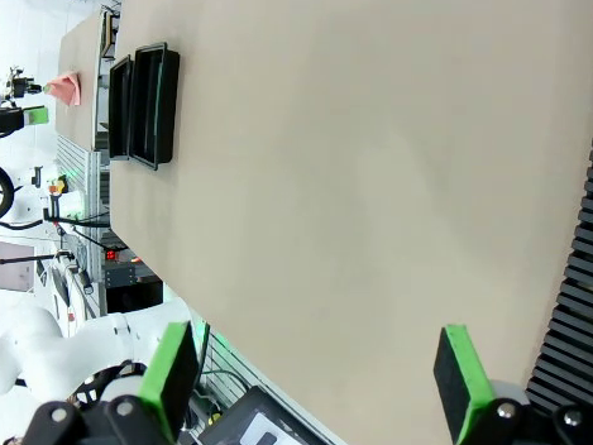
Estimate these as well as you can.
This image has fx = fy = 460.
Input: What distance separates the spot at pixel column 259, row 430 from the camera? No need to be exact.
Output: 0.71 m.
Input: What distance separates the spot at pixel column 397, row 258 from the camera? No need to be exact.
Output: 0.34 m.
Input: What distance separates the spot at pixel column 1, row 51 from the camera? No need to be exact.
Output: 2.67 m.
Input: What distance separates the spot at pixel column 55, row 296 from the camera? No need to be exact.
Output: 2.50 m.
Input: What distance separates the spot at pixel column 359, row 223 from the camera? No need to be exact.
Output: 0.37 m.
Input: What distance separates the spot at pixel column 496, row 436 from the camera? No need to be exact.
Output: 0.08 m.
